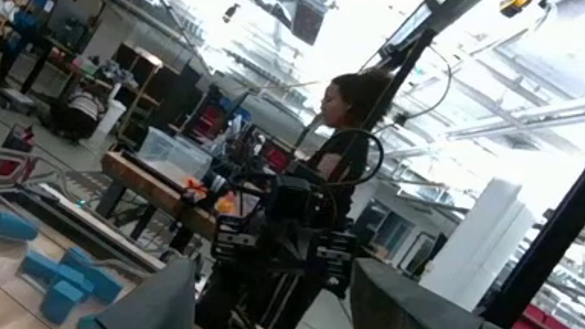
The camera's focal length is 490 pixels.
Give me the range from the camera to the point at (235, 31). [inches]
204.7 inches
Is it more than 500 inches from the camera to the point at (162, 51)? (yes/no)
No
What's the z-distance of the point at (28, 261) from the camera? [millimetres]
551 millimetres
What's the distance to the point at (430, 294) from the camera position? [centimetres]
8.9 centimetres
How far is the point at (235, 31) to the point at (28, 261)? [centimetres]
489.3 centimetres
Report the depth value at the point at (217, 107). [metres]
4.930 metres
